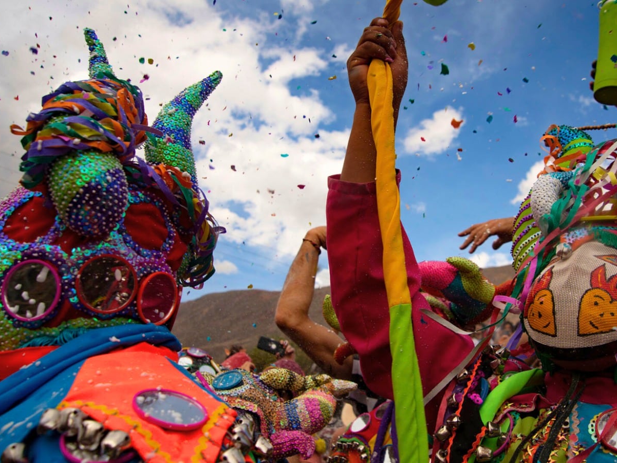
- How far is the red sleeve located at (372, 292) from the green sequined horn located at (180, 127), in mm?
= 408
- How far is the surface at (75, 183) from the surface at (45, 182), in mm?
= 64
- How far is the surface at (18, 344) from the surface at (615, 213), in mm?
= 988
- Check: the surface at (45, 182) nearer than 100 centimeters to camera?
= Yes
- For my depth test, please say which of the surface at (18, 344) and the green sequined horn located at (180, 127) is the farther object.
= green sequined horn located at (180, 127)
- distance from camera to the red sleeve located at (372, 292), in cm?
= 100.3
